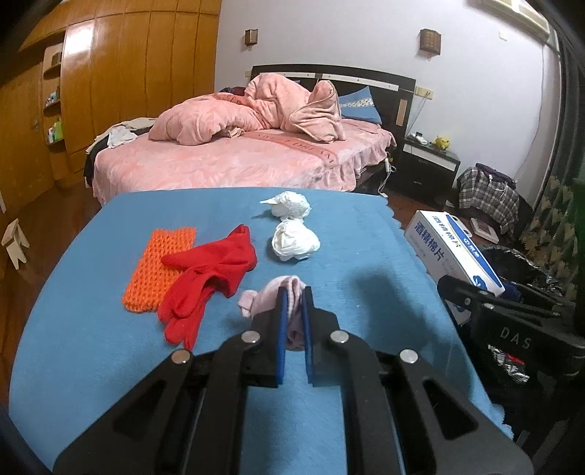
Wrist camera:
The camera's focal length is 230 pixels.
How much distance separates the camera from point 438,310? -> 229 mm.
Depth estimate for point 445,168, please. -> 1397 mm.
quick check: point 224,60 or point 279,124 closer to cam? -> Point 279,124.
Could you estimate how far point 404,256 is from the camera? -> 307 mm.
